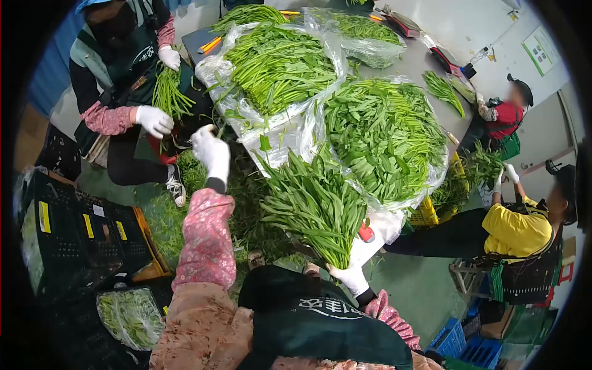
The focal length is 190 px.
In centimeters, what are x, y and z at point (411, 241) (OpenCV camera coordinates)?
(70.7, 36.1, 103.0)

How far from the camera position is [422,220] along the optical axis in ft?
3.21

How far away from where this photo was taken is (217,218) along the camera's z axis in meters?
0.33

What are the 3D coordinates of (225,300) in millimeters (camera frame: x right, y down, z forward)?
(-119, 179, 238)

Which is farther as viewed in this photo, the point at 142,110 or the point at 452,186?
the point at 452,186

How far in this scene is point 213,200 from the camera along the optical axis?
0.33 m

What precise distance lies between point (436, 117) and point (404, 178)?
18.09 inches

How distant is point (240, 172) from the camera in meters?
1.03

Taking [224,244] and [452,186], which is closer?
[224,244]

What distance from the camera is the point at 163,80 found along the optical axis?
1.680 ft

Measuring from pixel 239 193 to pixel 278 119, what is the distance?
0.59m

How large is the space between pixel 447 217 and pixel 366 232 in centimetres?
84.5

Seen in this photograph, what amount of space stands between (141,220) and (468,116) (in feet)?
7.77

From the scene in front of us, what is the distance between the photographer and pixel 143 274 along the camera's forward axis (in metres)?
0.77

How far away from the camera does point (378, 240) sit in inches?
20.80

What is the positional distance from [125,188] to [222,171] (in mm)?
1192

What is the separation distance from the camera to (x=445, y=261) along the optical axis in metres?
1.43

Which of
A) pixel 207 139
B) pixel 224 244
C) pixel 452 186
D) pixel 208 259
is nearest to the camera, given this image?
pixel 208 259

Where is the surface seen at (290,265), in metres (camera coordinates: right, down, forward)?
(-0.073, 0.529, 1.176)

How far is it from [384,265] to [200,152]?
57.87 inches

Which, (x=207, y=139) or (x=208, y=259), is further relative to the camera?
(x=207, y=139)

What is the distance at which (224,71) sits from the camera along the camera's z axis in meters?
0.56

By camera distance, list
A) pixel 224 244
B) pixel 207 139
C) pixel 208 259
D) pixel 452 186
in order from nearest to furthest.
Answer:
pixel 208 259 → pixel 224 244 → pixel 207 139 → pixel 452 186
